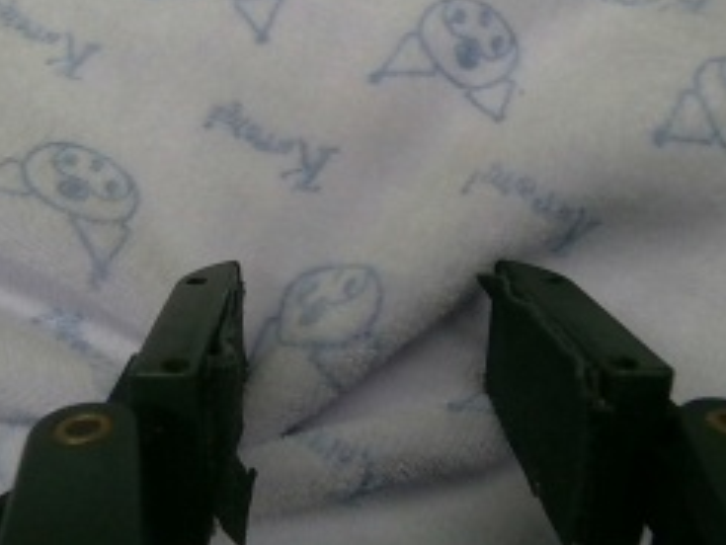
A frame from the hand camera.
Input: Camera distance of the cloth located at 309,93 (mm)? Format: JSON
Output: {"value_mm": 136}
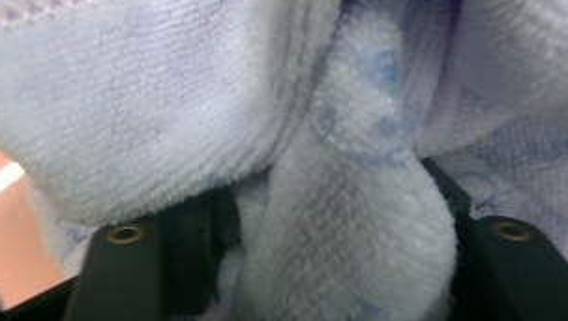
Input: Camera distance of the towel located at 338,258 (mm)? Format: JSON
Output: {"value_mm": 67}
